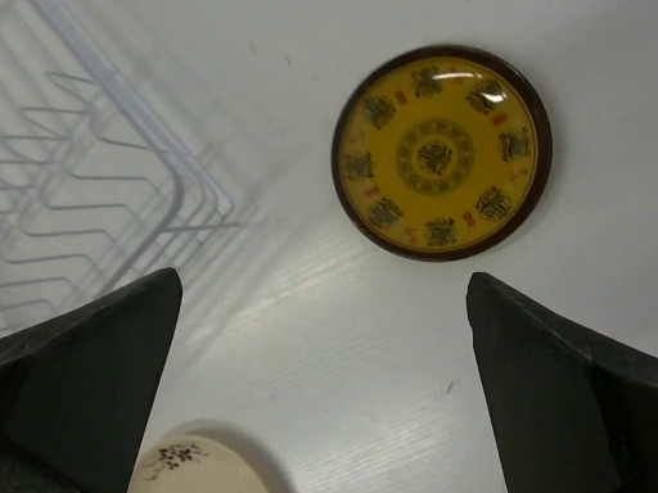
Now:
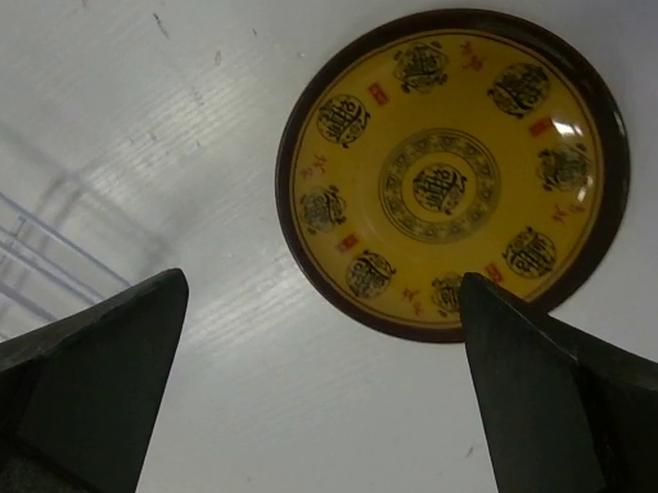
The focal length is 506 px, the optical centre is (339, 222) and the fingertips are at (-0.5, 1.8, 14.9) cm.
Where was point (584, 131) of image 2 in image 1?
[526, 122]
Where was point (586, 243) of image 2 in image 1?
[527, 195]
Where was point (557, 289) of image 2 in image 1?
[508, 225]
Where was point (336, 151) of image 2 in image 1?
[372, 130]
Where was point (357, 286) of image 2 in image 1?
[374, 220]
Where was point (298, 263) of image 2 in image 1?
[339, 199]
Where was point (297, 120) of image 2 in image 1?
[349, 106]
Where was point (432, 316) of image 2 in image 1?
[423, 245]
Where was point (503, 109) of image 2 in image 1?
[475, 108]
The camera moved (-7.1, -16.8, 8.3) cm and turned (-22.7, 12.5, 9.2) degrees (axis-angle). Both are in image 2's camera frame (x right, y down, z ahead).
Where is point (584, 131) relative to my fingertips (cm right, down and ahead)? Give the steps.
Same point in image 1: (526, 122)
Lens distortion: small
With the camera's turn undone = (526, 122) rotated by (22.7, -12.5, -9.2) degrees = (392, -130)
Shift in y = -130 - 131 = -261 px
Pixels from centre = -130 - 222 = -352 px
Depth = (focal length · move down - pixels from centre · move ahead) / shift = (506 · (-16.8) - (-352) · 8.3) / (-261) = (-8500.8 - (-2921.6)) / (-261) = -5579.2 / (-261) = 21.4 cm
Right of the camera = (x - centre x) · depth / focal length = (584 - 339) · 21.4 / 506 = 10.4 cm
Down from the camera = (y - centre y) · depth / focal length = (131 - 222) · 21.4 / 506 = -3.8 cm
Offset = (right, down, depth) - fingertips = (10.4, -3.8, 21.4) - (-0.5, 1.8, 14.9) = (10.9, -5.6, 6.5) cm
Between the fingers? no
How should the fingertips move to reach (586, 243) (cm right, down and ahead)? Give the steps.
Same point in image 1: (527, 195)
Lens distortion: small
With the camera's turn undone = (527, 195) rotated by (22.7, -12.5, -9.2) degrees = (399, -38)
Shift in y = -38 - 243 = -281 px
Pixels from centre = -38 - 222 = -260 px
Depth = (focal length · move down - pixels from centre · move ahead) / shift = (506 · (-16.8) - (-260) · 8.3) / (-281) = (-8500.8 - (-2158)) / (-281) = -6342.8 / (-281) = 22.6 cm
Right of the camera = (x - centre x) · depth / focal length = (586 - 339) · 22.6 / 506 = 11.0 cm
Down from the camera = (y - centre y) · depth / focal length = (243 - 222) · 22.6 / 506 = 0.9 cm
Offset = (right, down, depth) - fingertips = (11.0, 0.9, 22.6) - (-0.5, 1.8, 14.9) = (11.5, -0.9, 7.7) cm
Between the fingers? no
